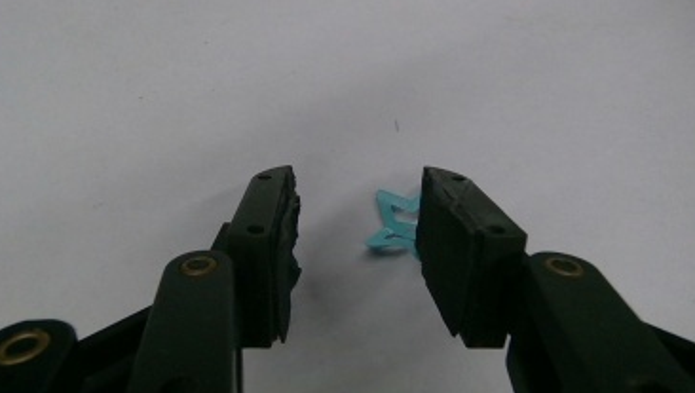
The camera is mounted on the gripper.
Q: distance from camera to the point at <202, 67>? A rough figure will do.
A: 6 inches.
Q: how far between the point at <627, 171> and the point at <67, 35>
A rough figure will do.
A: About 8 inches apart.
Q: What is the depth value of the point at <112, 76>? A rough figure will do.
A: Around 5 inches.
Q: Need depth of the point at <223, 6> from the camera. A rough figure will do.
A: Somewhere near 6 inches.
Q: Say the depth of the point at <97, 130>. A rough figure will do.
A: Roughly 5 inches from the viewpoint.
